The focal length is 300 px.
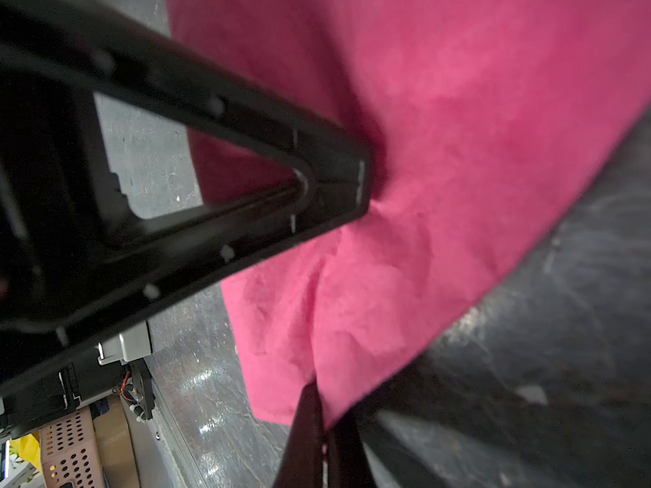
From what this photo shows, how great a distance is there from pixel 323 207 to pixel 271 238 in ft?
0.04

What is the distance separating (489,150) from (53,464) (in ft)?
2.84

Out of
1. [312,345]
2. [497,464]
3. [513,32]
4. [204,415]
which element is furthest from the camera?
[204,415]

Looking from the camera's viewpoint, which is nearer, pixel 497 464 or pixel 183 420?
pixel 497 464

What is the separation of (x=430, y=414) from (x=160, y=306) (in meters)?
0.07

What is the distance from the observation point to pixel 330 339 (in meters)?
0.09

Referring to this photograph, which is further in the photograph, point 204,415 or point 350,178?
point 204,415

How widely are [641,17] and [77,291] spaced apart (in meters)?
0.09

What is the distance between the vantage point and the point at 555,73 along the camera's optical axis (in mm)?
42

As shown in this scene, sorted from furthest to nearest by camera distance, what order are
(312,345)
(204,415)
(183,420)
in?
1. (183,420)
2. (204,415)
3. (312,345)

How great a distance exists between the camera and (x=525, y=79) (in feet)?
0.14

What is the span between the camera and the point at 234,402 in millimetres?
172

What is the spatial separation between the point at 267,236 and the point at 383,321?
3.4 cm

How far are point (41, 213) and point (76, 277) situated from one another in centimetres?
1.3

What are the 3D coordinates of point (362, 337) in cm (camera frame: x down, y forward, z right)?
(2.2, 7.8, 0.9)

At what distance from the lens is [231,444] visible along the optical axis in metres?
0.19

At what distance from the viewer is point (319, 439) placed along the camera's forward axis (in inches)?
2.84

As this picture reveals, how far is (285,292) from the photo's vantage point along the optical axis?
0.326ft

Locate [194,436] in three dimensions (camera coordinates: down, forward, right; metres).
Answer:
(0.150, 0.256, -0.109)

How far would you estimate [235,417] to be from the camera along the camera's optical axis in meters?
0.17

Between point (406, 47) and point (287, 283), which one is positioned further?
point (287, 283)

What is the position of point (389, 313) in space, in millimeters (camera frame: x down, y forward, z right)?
(15, 72, 15)

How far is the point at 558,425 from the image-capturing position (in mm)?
54
